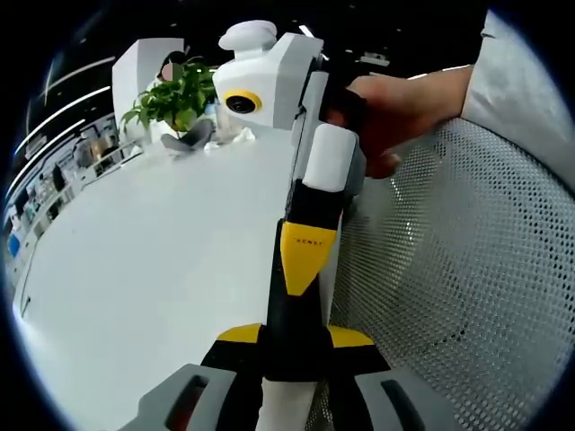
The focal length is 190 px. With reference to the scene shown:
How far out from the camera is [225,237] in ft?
0.648

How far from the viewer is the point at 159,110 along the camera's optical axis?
37.1cm

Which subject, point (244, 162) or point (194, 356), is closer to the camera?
point (194, 356)

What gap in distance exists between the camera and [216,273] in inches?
6.37

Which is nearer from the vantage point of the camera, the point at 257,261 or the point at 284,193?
the point at 257,261

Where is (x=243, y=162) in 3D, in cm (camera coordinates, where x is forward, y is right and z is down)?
(36.7, -11.1, -14.2)

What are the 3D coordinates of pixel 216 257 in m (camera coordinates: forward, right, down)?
(0.176, -0.081, 0.026)

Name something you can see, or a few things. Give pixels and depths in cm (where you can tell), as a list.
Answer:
- potted plant [175,93]: 36.2 cm
- white counter [135,269]
- black remote control [289,310]

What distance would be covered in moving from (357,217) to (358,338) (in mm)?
163

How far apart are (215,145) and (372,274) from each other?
511mm

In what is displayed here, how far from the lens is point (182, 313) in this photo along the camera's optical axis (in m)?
0.127

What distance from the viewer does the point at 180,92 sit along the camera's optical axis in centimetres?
34.4

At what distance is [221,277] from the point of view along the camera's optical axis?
158mm

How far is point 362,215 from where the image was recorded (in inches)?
8.47

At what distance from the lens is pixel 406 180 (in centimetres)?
16.2

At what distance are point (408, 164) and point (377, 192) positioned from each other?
5.1cm

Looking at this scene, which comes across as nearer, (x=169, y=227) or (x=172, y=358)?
(x=172, y=358)

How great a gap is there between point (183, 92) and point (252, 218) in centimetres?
46.9
